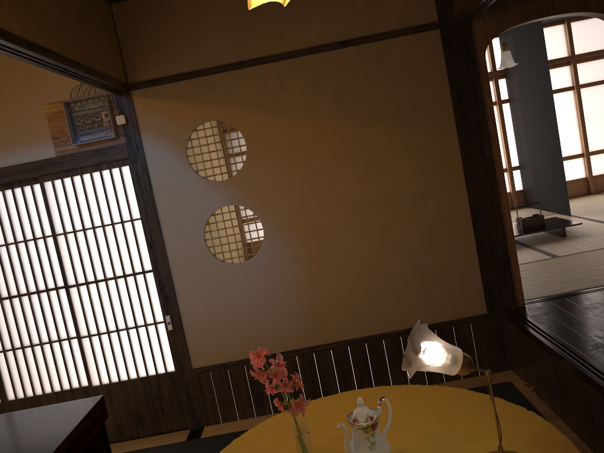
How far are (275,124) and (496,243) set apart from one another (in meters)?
1.75

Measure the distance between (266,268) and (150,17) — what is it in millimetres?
1887

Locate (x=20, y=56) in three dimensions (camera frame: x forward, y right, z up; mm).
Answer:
(2344, -1260, 695)

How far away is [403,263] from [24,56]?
102 inches

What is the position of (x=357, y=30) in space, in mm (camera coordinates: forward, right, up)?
(3532, 373, 1223)

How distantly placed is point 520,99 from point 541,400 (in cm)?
515

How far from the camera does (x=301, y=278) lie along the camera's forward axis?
3.69 meters

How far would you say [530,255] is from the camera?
5.05 m

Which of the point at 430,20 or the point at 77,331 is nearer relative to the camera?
the point at 430,20

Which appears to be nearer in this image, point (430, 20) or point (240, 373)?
point (430, 20)

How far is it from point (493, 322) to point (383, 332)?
0.78 metres

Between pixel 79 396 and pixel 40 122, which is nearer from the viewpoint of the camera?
pixel 40 122

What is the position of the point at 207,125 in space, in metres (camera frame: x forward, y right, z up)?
(6.87, -1.24, 1.12)

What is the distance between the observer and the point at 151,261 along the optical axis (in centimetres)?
371

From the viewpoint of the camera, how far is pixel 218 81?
141 inches

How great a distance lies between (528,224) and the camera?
571 cm

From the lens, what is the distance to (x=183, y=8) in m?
3.53

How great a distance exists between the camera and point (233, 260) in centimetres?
686

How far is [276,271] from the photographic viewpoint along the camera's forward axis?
369 centimetres

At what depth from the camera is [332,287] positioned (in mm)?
3699

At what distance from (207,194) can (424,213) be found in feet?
5.00
